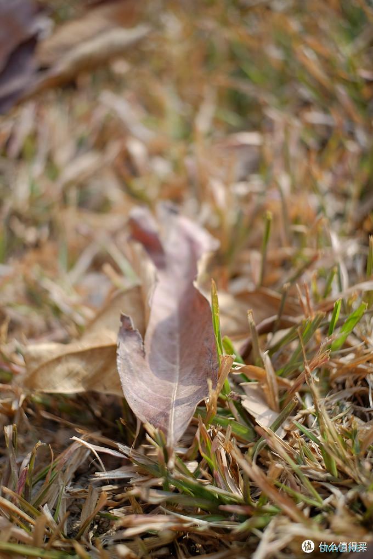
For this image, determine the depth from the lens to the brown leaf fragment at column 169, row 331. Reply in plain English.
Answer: I'd say 9.3 inches.
